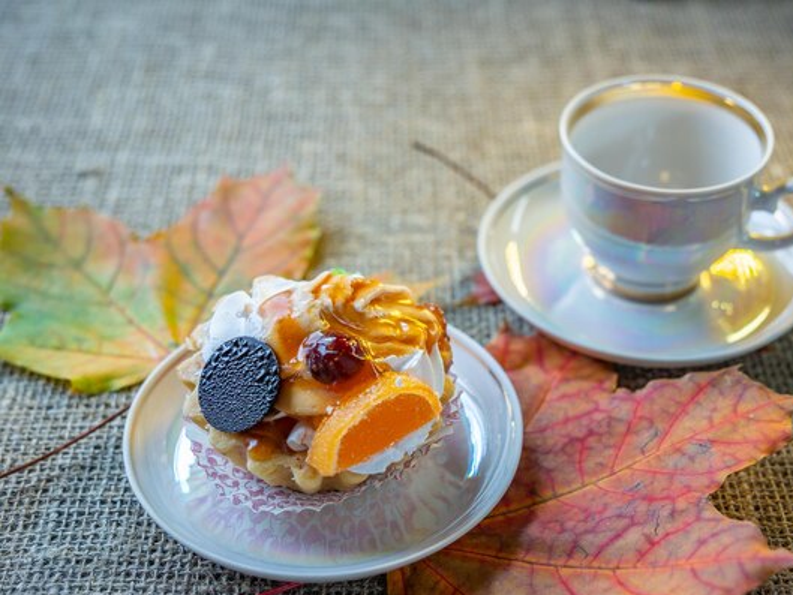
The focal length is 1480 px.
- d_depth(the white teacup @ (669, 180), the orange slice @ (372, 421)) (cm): 16.4
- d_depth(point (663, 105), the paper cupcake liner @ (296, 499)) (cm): 13.4
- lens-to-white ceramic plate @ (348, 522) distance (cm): 49.9
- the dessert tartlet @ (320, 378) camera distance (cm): 48.0
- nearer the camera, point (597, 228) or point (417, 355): point (417, 355)
